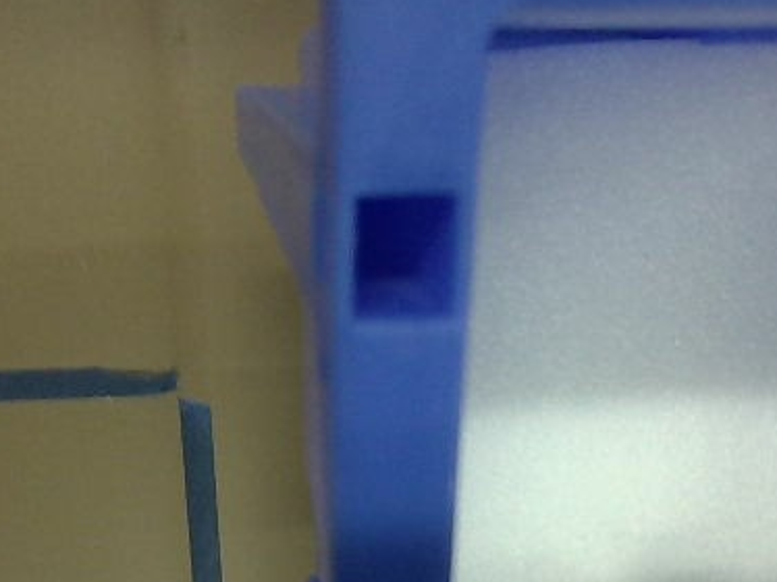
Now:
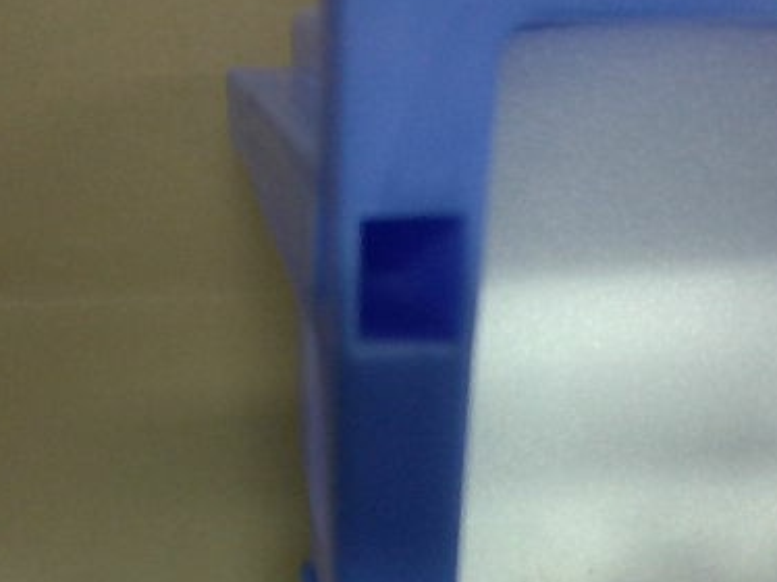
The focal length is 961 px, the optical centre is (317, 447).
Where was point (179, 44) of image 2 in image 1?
out of view
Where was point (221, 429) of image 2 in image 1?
out of view
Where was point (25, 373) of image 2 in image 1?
out of view
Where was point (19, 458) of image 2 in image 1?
out of view
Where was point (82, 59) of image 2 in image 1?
out of view
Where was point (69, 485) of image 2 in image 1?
out of view
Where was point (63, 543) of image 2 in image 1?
out of view
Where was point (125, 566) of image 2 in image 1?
out of view
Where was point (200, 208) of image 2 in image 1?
out of view
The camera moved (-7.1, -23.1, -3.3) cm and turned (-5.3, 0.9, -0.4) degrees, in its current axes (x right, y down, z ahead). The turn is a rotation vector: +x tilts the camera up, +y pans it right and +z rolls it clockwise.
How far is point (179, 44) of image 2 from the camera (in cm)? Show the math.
Match in image 1: out of view, so can't triangulate
Depth: about 21.8 cm
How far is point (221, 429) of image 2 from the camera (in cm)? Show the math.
Match in image 1: out of view, so can't triangulate
Depth: about 25.5 cm
